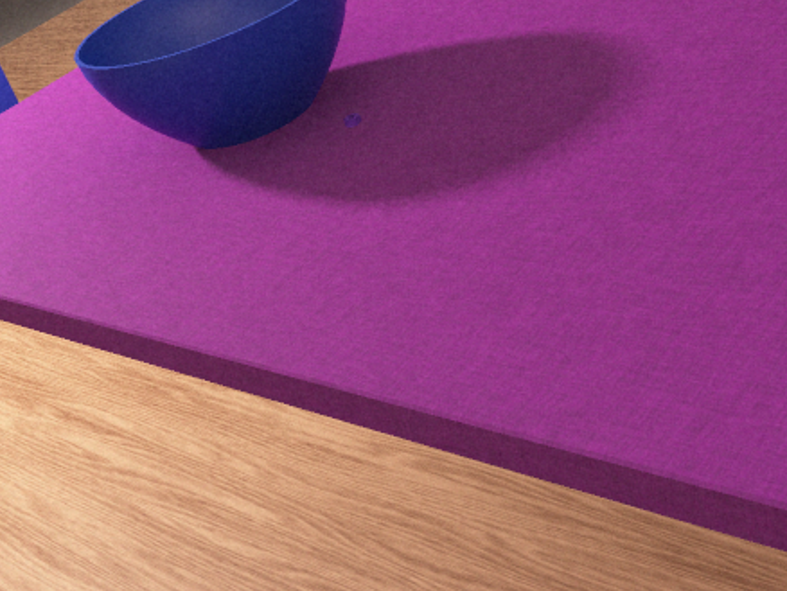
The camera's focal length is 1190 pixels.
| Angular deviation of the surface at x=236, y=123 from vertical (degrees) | 39 deg |
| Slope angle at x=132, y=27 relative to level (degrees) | 78 deg |
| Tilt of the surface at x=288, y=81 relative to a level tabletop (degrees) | 56 deg |
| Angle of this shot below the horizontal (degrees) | 29 deg |
